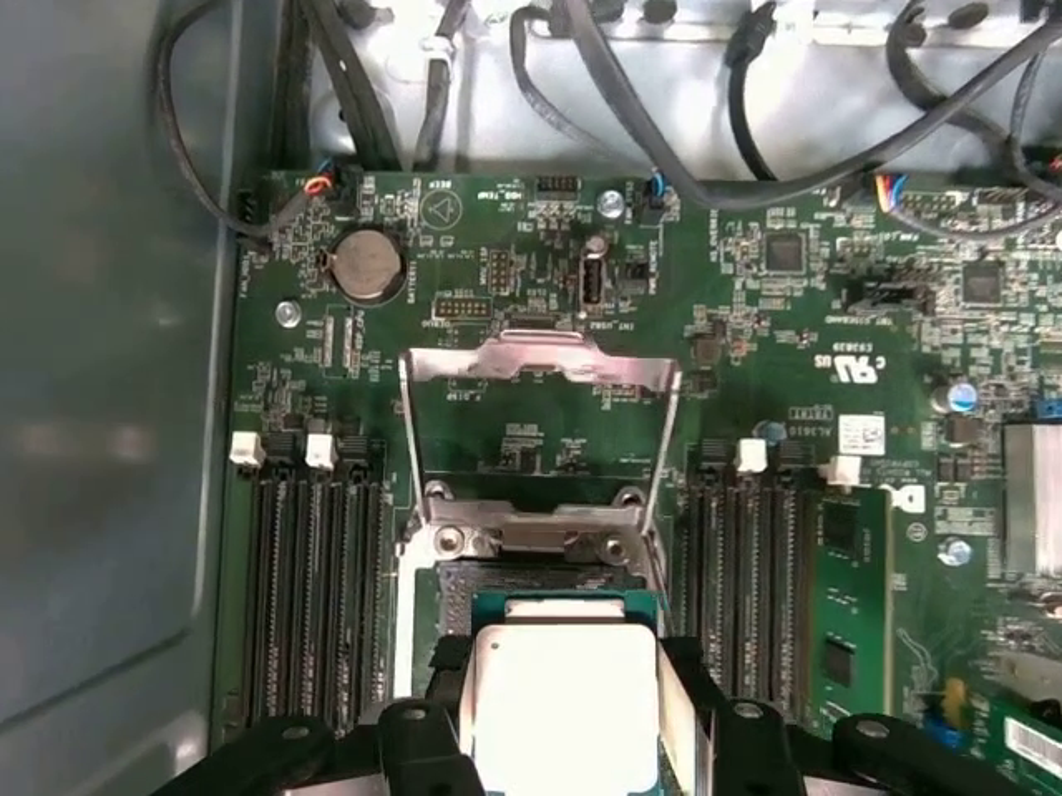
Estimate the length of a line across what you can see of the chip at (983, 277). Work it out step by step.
True size ≈ 1.3 cm
Edges: (983, 261), (983, 304)
Apparent size = 304 - 261 = 43 px
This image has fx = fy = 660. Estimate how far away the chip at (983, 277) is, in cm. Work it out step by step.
Distance = focal length × true size / apparent size = 660 × 1.3 / 43 = 20.0 cm
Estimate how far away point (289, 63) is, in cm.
21.5
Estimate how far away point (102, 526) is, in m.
0.143
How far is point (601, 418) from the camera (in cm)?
19.1
